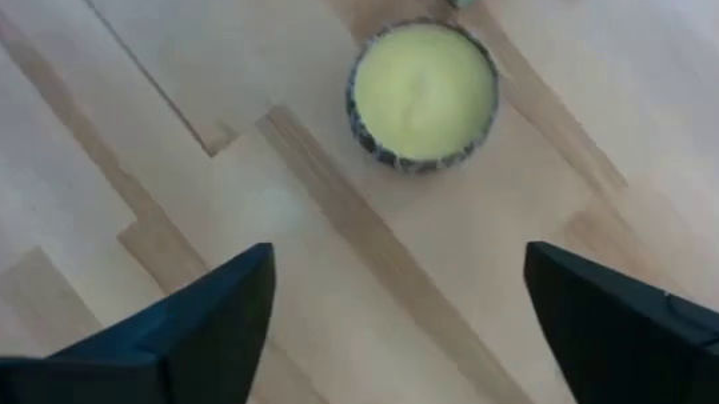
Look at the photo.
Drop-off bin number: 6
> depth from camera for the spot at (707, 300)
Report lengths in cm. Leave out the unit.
19.7
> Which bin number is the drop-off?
The drop-off is bin number 6.
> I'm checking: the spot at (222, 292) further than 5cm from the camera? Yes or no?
Yes.
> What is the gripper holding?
The gripper isn't holding anything.
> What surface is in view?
A light wood-plank surface
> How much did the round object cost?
Can't tell from the photo
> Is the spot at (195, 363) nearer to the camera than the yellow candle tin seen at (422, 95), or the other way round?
spot at (195, 363)
